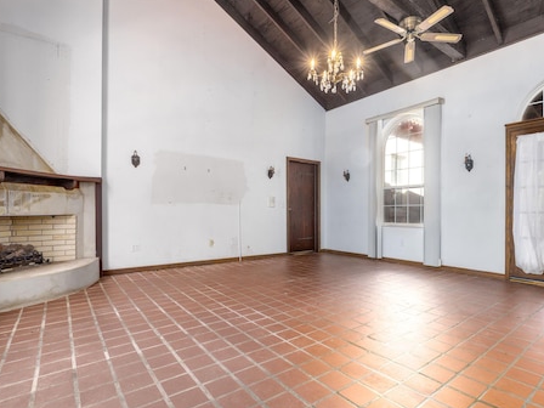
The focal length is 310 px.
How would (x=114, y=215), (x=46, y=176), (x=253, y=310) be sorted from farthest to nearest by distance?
(x=114, y=215)
(x=46, y=176)
(x=253, y=310)

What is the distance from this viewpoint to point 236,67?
21.5 feet

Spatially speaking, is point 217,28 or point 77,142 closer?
point 77,142

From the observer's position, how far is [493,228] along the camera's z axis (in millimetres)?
4429

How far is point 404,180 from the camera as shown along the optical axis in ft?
19.7

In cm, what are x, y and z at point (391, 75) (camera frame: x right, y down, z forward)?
(241, -254, 601)

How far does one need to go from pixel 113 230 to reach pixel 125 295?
5.45 feet

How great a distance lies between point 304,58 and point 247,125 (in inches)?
75.0

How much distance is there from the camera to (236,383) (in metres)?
1.93

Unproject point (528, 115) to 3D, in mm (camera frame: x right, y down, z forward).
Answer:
(3776, -1291, 4151)

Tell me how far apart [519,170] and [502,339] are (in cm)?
300

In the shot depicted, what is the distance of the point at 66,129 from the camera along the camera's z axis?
16.5 ft

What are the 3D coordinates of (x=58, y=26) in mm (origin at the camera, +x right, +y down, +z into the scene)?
(-3029, -2571, 5077)

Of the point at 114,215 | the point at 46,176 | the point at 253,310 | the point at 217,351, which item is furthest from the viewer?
the point at 114,215

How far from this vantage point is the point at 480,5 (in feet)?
14.2

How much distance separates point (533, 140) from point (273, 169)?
4686 millimetres

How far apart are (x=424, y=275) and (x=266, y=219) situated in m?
3.41

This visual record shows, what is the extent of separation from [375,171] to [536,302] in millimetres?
3825

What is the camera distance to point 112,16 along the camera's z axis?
551 cm

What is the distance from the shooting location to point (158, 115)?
18.9 ft

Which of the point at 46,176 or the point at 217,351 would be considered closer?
the point at 217,351

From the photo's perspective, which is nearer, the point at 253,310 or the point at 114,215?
the point at 253,310

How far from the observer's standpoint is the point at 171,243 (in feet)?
19.1
